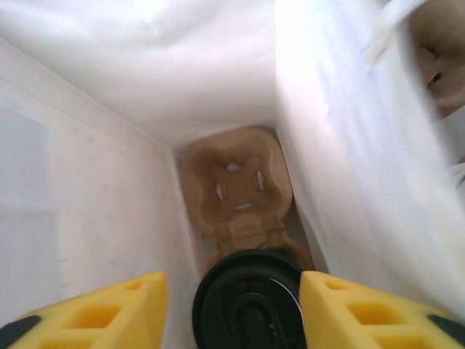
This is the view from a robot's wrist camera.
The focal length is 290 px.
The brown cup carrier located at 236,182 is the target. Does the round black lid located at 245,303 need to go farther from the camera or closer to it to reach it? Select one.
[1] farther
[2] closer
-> 1
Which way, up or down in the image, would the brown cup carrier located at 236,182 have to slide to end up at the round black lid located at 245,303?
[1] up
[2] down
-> 2
